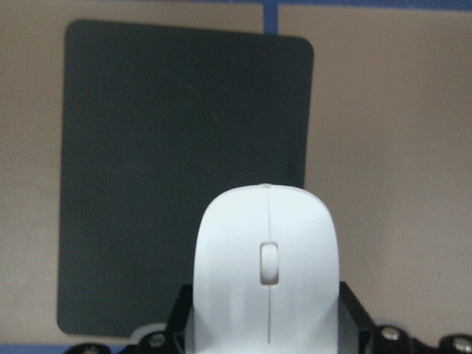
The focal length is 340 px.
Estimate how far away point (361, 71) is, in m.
0.232
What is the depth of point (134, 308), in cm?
23.6
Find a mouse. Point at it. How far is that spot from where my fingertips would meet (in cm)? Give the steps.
Where the fingertips would meet: pixel (262, 300), depth ≈ 16.0 cm
Mouse: pixel (266, 265), depth ≈ 14.5 cm
Forward = object depth - fingertip depth = 14.5 - 16.0 = -1.5 cm
Right of the fingertips ≈ 0.1 cm
Down from the fingertips ≈ -2.0 cm
Total distance = √(forward² + right² + down²) = √((-1.5)² + 0.1² + (-2.0)²) = 2.5 cm
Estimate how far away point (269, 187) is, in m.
0.157
